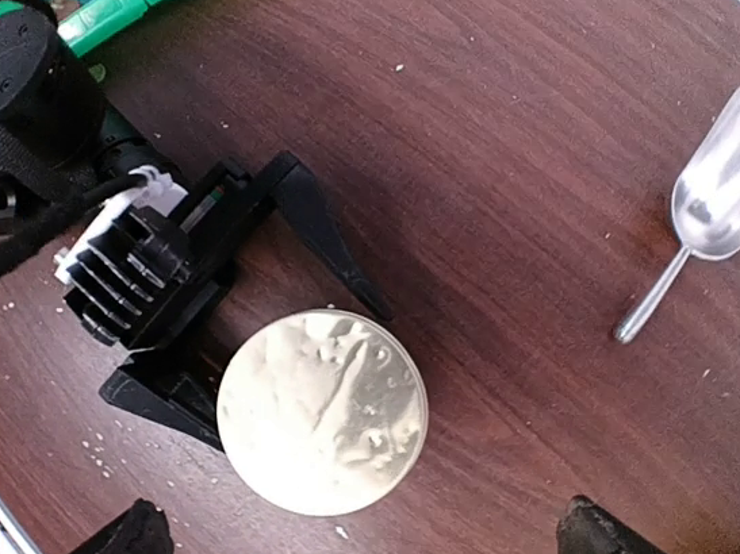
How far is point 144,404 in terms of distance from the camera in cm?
18.1

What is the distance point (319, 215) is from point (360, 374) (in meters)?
0.07

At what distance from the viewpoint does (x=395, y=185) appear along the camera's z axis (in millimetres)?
252

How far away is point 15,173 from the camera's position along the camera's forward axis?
0.493ft

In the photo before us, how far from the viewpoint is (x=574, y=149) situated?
0.25m

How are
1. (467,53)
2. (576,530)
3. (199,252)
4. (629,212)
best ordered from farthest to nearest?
(467,53) → (629,212) → (199,252) → (576,530)

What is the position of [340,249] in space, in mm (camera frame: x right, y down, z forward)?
(-13, -12, 195)

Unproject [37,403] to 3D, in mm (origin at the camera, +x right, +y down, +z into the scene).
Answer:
(-223, 84, 244)

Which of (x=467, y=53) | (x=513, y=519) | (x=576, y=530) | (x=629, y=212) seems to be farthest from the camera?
(x=467, y=53)

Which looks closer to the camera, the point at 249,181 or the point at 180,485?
the point at 249,181

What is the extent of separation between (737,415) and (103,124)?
393mm

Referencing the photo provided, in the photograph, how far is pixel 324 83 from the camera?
26.5 cm

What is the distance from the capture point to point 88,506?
0.759 feet

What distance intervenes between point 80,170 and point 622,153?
0.30 meters

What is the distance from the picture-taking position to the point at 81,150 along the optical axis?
170 mm

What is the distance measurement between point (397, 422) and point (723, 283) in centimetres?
22.9

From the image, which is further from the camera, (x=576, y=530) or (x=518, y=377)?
(x=518, y=377)

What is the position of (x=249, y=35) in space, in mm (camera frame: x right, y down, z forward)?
(-80, -164, 275)

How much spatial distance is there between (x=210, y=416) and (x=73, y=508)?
0.15 m

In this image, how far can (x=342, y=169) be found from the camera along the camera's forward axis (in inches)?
10.04

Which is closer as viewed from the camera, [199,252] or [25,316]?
[199,252]

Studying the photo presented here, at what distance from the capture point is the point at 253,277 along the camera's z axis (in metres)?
0.25

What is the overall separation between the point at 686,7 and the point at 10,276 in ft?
1.83
